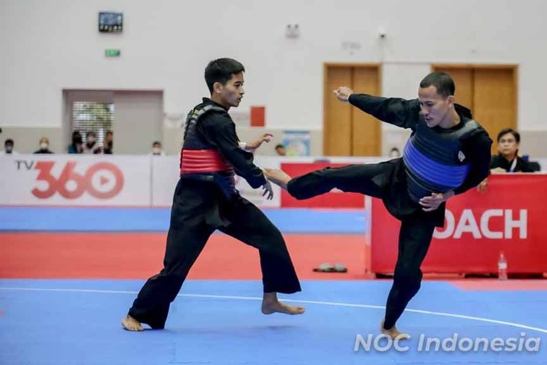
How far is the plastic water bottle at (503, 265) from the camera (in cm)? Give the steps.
Opposite edges: (501, 251), (502, 280)
Actual size ≈ 31.7 cm
Size in pixels = √((502 - 501)² + (280 - 251)²) = 29 px
Focal length ≈ 810 px
Distance = focal length × actual size / size in pixels = 810 × 31.7 / 29 = 885.4 cm
